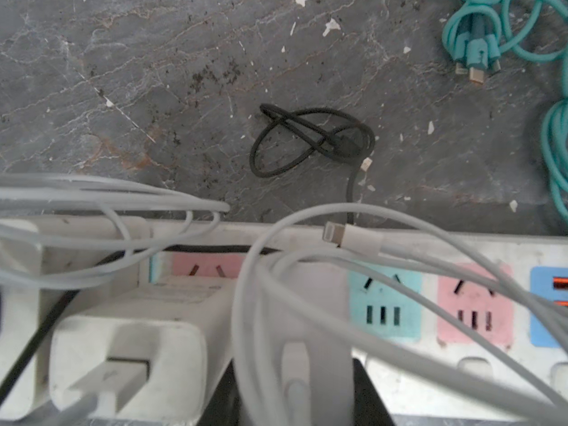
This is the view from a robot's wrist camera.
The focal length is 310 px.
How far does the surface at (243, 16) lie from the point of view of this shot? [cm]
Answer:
17.8 centimetres
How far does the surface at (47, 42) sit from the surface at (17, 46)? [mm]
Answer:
19 millimetres
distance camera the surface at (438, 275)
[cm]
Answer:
13.9 centimetres
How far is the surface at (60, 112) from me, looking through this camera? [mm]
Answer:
187 millimetres
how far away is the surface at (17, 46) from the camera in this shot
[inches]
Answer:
7.5 inches
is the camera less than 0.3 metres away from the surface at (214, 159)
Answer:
Yes
